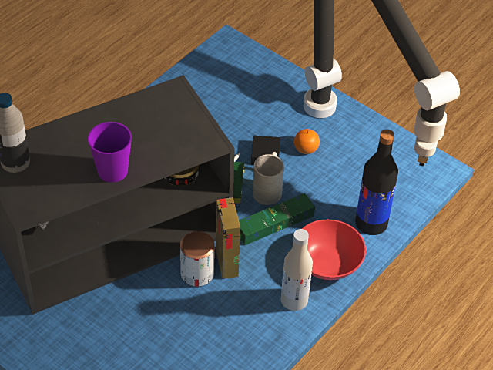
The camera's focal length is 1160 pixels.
### Please report the distance between the lens and the bowl at pixel (x=334, y=249).
A: 5.9 ft
B: 8.7 ft
B

### between the box at pixel (x=264, y=146) and the spot at pixel (x=486, y=259) which is further from camera
A: the box at pixel (x=264, y=146)
B: the spot at pixel (x=486, y=259)
B

### If I'm looking through this camera, how far away is the spot at pixel (x=129, y=85)?
A: 13.8 ft
B: 4.7 ft
C: 9.6 ft
D: 6.7 ft
A

### Taking 5 ft as the threshold, is the mug at pixel (x=268, y=179) beyond it from the camera?
A: No
B: Yes
B

### Work out how far the cup at pixel (x=110, y=150) is from the camera's viewpoint.
A: 12.4 ft
B: 7.8 ft
B

